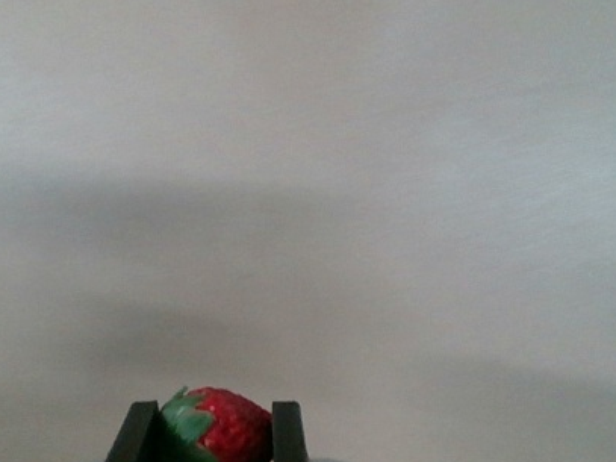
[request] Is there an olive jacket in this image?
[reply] No.
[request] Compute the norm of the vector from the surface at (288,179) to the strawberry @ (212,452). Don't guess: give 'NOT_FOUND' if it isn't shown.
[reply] 0.167 metres.
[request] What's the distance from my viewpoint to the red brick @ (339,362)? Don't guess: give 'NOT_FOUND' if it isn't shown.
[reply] NOT_FOUND
